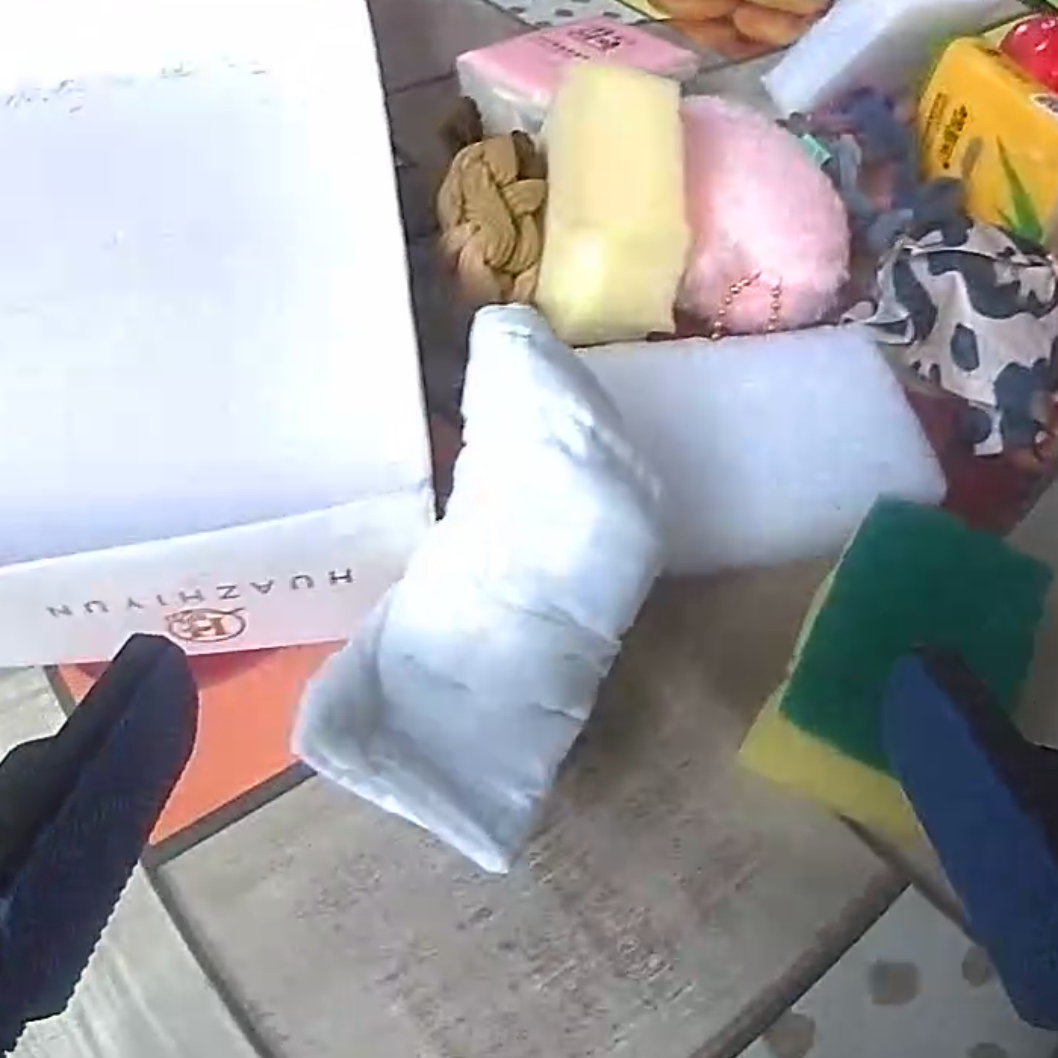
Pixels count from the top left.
- When the wrist drifts left in the image from above the white foam block at pixel (772, 441), is it going away from or toward the yellow tissue pack at pixel (612, 141)?
A: away from
B: toward
- B
- Is the pink puff at pixel (772, 236)'s pixel column index in the image lower than the yellow tissue pack at pixel (612, 141)'s?
A: no
B: yes
- A
